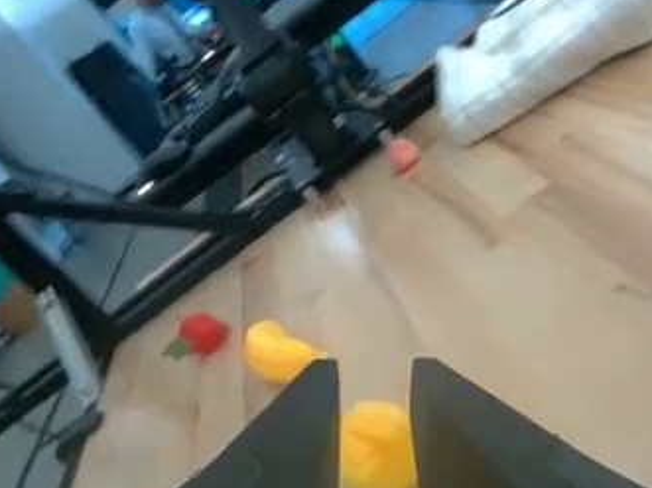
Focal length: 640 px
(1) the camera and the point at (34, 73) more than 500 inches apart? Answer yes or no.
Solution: No.
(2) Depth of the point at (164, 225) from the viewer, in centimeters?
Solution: Around 74.3 centimeters.
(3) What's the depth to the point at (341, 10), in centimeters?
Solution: It's 100.2 centimeters away.
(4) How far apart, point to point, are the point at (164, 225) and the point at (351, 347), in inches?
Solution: Estimated: 14.8 inches.
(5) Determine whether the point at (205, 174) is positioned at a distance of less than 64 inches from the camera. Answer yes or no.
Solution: Yes.
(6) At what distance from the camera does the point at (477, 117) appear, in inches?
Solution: It's about 22.0 inches away.
